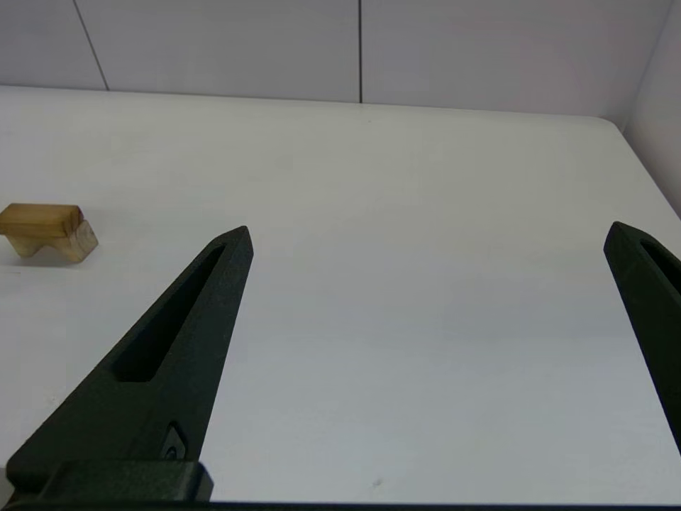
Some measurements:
closer to camera (the point at (32, 87) vs the point at (394, 285)): The point at (394, 285)
viewer distance to the point at (612, 423): 31 centimeters
the point at (507, 313) camera distance: 38 centimeters
which farther the point at (437, 83) vs the point at (356, 475): The point at (437, 83)
the point at (636, 447) z-depth: 29 centimeters
